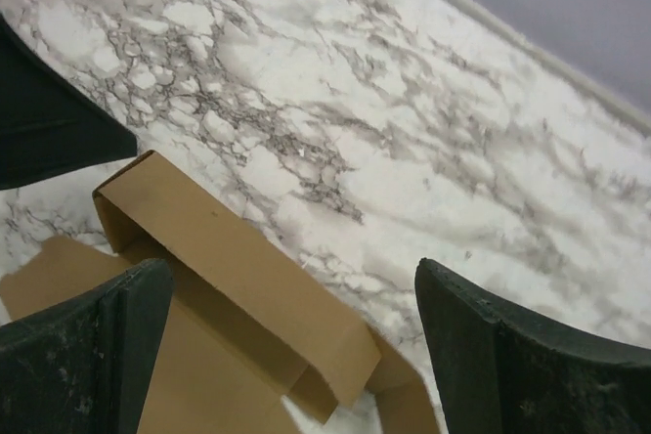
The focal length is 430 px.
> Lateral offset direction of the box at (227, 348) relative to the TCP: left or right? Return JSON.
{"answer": "left"}
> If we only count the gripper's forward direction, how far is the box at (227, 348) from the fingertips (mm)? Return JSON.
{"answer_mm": 51}
